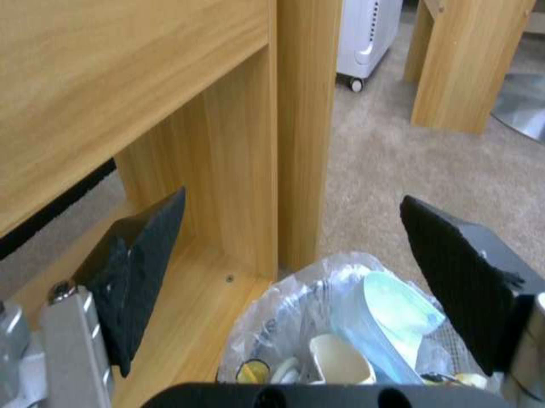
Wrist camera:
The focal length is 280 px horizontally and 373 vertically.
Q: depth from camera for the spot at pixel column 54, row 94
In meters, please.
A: Close to 0.142 m.
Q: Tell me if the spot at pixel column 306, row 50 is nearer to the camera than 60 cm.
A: Yes
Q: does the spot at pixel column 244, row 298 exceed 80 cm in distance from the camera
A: No
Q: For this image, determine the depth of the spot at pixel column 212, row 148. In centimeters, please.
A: It's 41.8 cm away.
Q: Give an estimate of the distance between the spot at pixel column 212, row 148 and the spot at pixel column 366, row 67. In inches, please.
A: Best guess: 36.3 in.
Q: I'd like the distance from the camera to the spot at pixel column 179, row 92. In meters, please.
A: Around 0.209 m.
